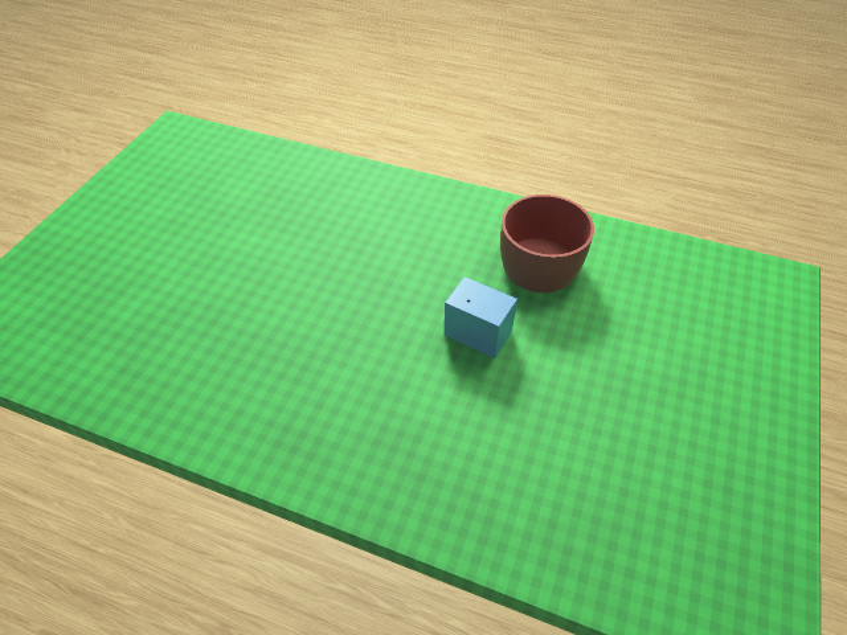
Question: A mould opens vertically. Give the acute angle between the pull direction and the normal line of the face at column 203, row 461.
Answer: 0 deg

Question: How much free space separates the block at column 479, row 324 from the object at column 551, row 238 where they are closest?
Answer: 2.4 inches

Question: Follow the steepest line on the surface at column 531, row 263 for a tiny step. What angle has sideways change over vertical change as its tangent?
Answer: 2 deg

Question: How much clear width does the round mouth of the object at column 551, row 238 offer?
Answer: 4.1 inches

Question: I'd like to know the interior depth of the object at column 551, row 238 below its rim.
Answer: 2.6 inches

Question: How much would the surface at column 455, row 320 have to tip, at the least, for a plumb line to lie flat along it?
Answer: 0 deg

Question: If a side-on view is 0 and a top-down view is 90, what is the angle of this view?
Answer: 51 deg

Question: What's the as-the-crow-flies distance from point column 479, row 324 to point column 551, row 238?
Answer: 8.4 inches

